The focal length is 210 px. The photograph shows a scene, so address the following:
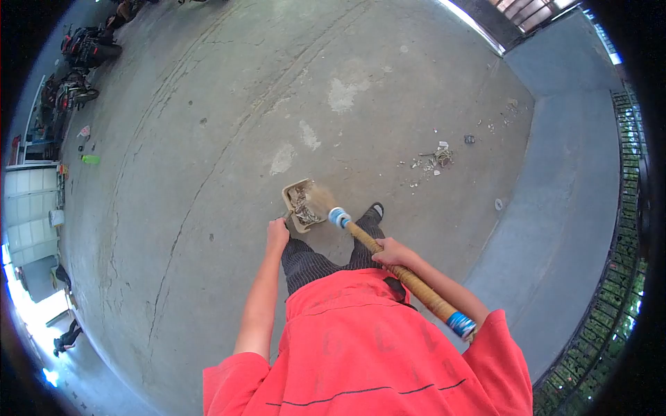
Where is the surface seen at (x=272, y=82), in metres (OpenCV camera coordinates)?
(-0.371, -0.860, 1.230)

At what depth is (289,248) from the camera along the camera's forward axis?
1155mm

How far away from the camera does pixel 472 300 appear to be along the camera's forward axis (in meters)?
0.32

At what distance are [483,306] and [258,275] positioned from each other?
1.624 feet

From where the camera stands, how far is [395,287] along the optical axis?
46.5cm

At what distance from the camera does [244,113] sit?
4.089 ft

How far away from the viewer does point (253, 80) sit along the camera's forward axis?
121.7 cm

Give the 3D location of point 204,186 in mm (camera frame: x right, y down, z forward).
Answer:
(-848, -160, 1296)

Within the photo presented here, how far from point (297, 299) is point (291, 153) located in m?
0.96

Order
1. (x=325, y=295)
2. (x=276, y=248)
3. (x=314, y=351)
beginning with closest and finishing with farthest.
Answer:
1. (x=314, y=351)
2. (x=325, y=295)
3. (x=276, y=248)

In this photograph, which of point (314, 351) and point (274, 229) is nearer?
point (314, 351)

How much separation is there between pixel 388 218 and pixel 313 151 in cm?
63.8

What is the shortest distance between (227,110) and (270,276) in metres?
1.26

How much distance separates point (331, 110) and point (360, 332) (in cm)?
126.2

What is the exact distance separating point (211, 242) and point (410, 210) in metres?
1.38

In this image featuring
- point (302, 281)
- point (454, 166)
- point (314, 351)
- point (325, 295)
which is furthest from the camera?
point (454, 166)

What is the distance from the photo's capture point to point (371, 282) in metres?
0.47

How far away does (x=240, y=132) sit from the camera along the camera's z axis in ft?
4.14

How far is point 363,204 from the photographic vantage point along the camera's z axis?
1.34 meters

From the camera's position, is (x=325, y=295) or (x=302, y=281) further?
(x=302, y=281)

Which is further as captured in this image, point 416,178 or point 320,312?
point 416,178

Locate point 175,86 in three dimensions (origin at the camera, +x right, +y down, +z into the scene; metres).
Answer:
(-1.253, -1.015, 1.199)

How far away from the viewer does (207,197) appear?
130.9cm
